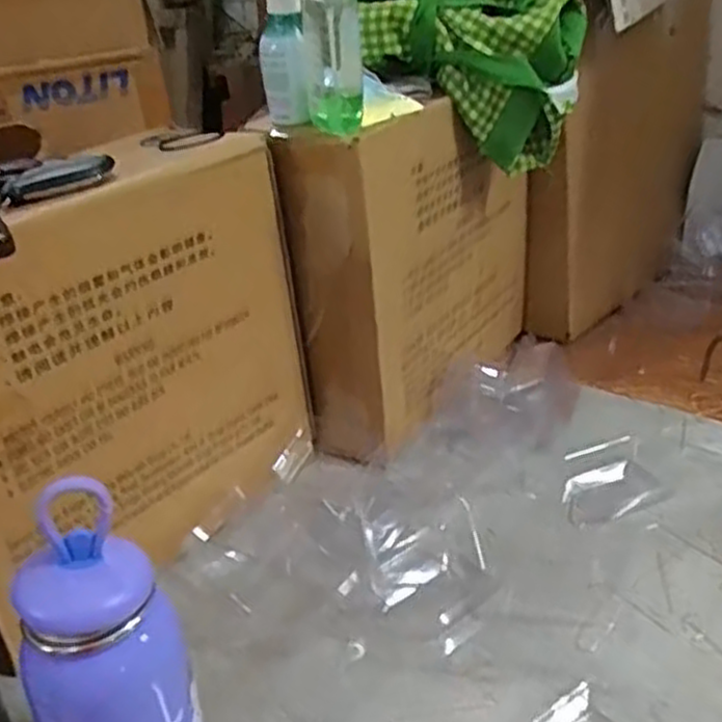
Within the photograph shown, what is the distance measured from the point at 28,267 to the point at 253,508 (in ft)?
0.84

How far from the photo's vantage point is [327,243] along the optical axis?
23.96 inches

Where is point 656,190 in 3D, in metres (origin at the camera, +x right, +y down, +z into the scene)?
(0.333, -0.192, 0.932)

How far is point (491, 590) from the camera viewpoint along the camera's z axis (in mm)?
554

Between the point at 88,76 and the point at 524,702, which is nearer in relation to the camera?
the point at 524,702

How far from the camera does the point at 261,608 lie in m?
0.56

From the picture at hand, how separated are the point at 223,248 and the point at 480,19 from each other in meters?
0.27

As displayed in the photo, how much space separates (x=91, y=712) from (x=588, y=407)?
471 mm

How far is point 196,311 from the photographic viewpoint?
0.57 m

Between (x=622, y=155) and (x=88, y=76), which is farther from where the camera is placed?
(x=622, y=155)

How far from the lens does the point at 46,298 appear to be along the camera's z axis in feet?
1.57

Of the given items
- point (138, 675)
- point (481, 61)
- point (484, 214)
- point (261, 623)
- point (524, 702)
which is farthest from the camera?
point (484, 214)

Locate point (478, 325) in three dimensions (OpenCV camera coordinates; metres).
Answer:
(0.111, -0.034, 0.784)

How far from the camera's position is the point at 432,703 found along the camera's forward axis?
48.5 cm

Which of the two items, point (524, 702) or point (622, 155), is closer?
point (524, 702)

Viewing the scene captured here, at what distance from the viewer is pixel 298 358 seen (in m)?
0.66

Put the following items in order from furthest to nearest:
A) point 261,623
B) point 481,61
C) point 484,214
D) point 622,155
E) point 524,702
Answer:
point 622,155, point 484,214, point 481,61, point 261,623, point 524,702

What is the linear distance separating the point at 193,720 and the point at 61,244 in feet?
0.88

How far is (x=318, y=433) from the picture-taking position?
70.0 cm

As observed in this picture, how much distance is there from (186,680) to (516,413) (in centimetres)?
39.8

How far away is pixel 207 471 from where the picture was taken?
61.5 cm

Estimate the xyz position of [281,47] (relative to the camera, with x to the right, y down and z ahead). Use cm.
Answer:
(-5.6, -22.0, 57.8)

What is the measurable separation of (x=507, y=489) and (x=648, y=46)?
478 millimetres
